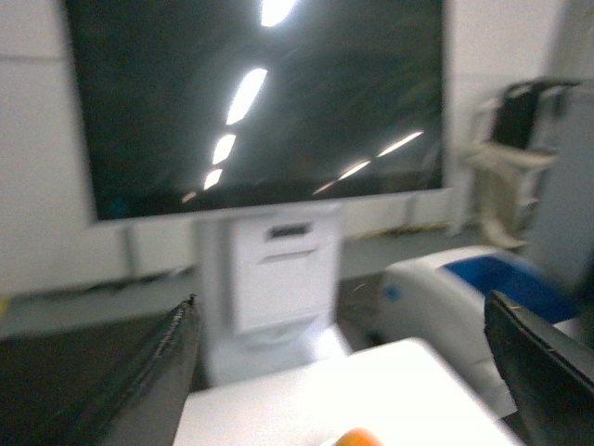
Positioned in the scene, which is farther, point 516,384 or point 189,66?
point 189,66

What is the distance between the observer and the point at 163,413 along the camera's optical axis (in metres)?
0.080

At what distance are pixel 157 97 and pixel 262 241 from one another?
0.176 metres

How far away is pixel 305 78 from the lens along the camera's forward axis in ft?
1.123

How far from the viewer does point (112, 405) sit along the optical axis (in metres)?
0.065

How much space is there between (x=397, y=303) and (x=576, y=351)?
501 mm

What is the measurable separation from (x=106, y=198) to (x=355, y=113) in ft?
0.772

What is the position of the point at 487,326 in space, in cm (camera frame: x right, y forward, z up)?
(4.8, 9.8, -2.5)

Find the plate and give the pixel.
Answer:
[330, 442]

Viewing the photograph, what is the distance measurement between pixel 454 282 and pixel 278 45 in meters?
0.360

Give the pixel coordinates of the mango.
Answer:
(353,437)

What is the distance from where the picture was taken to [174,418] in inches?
3.37

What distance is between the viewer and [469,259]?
56.7 cm

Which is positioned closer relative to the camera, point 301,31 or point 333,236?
point 301,31

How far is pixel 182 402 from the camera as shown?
89 mm

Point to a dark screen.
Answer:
(259, 94)

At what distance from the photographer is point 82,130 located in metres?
0.277

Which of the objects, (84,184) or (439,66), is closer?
(84,184)

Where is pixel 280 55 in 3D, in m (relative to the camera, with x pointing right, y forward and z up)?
(-0.024, 0.330, 0.156)

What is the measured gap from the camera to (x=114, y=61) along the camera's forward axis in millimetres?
278
